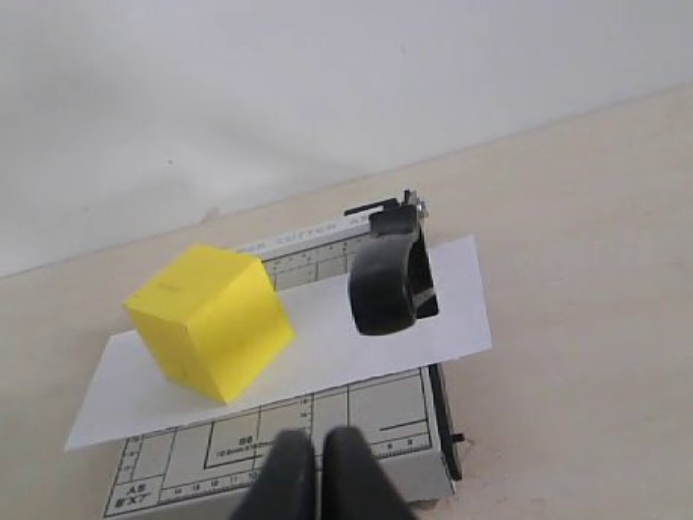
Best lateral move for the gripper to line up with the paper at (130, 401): left.
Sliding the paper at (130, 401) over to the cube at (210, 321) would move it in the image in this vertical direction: up.
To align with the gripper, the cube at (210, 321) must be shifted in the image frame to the right.
